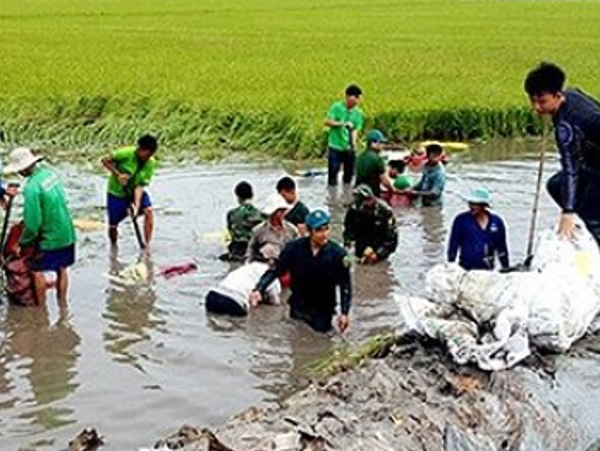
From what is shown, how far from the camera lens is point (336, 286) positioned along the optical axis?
7625 mm

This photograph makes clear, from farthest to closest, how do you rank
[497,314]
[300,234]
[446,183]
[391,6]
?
[391,6], [446,183], [300,234], [497,314]

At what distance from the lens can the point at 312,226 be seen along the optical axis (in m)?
7.40

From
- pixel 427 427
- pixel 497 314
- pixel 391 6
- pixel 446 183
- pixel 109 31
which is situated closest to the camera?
pixel 427 427

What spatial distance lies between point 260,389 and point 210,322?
1.42 metres

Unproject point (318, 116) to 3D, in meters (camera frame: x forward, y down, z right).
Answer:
(16.87, -1.66, 0.29)

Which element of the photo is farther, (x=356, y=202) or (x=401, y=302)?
(x=356, y=202)

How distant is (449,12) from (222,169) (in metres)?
42.1

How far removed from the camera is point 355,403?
17.8 feet

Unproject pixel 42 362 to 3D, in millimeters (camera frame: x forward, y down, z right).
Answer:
(7354, 912, -1720)

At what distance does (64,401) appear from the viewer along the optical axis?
21.8ft

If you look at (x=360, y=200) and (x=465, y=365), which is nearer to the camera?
(x=465, y=365)

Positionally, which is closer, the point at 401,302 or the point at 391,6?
the point at 401,302

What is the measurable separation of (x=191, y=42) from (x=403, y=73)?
36.1 ft

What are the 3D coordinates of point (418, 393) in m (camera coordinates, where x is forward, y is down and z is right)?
(5.60, 0.86, 0.61)

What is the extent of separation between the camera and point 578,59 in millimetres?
27524

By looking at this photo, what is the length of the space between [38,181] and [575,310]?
3.97m

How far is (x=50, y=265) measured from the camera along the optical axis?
835cm

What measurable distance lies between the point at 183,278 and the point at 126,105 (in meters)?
9.12

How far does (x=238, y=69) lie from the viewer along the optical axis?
2347 centimetres

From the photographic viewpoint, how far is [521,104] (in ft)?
59.4

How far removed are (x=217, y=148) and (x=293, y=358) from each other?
29.4 ft

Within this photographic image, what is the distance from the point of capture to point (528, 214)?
12.1 meters
